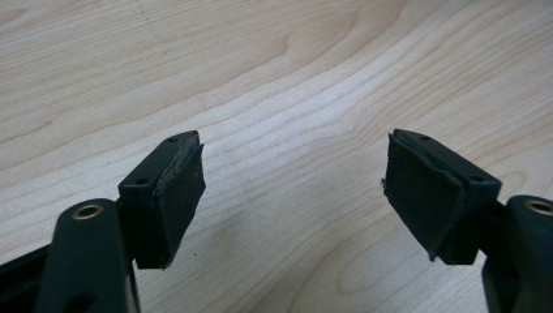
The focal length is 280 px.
Compute the depth of the table at (274, 78) in camera coordinates. Answer in a sentence.
Answer:
From the look of it, the table at (274, 78) is 15.4 cm from the camera.
The spot at pixel (341, 107) is how far from the spot at pixel (224, 102)? Answer in a sentence.
Answer:
Measured in 3D, the distance from the spot at pixel (224, 102) to the spot at pixel (341, 107) is 6.0 cm.
The spot at pixel (1, 119) vs the spot at pixel (133, 206): how much deeper into the scene is the first? Answer in a sentence.
Answer:
From the camera, the spot at pixel (1, 119) is more distant than the spot at pixel (133, 206) by 6.6 cm.
What distance separates the spot at pixel (224, 102) from the camera? Answer in a sentence.
Answer:
Relative to the camera, the spot at pixel (224, 102) sits at a depth of 14.5 cm.
